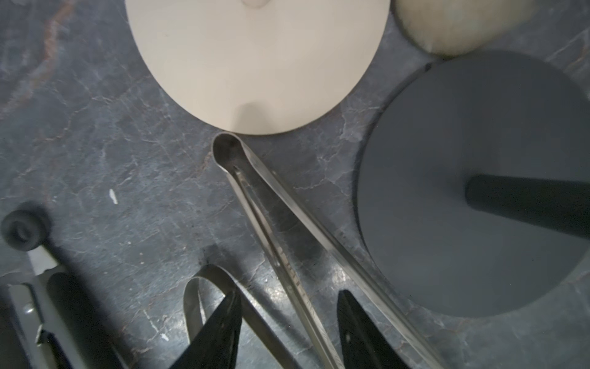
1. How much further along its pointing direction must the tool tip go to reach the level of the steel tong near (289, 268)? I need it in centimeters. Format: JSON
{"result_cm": 2.8}
